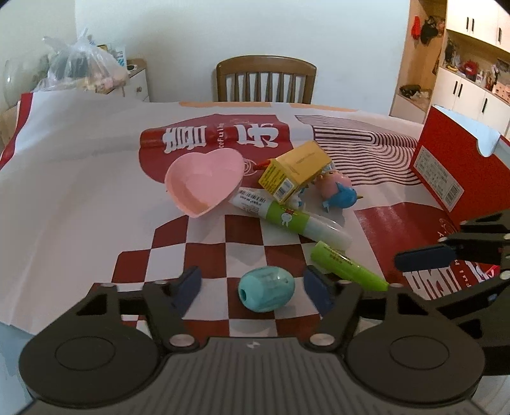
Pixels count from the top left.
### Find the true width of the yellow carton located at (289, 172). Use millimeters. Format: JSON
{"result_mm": 32}

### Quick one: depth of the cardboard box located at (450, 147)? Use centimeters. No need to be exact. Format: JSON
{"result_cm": 22}

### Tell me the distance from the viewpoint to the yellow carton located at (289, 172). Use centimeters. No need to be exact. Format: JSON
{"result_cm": 19}

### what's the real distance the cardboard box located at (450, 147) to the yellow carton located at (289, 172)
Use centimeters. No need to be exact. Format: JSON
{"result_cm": 23}

